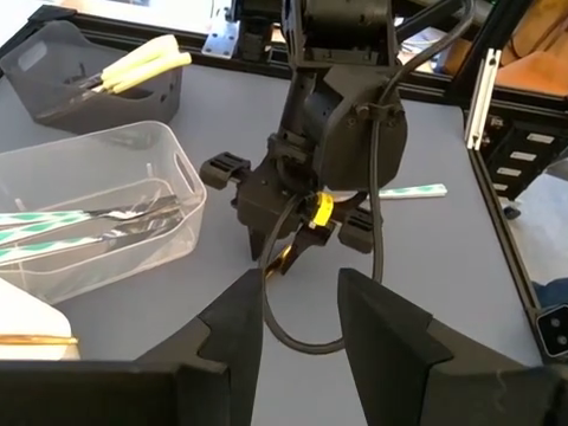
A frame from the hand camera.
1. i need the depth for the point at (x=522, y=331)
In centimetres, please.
It's about 42.0cm away.
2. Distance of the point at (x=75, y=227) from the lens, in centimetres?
That's 34.4cm.
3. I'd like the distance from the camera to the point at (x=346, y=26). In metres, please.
Looks like 0.283m.
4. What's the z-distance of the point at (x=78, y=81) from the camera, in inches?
It's 21.2in away.
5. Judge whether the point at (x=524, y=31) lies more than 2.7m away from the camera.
no
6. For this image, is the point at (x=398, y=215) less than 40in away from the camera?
yes
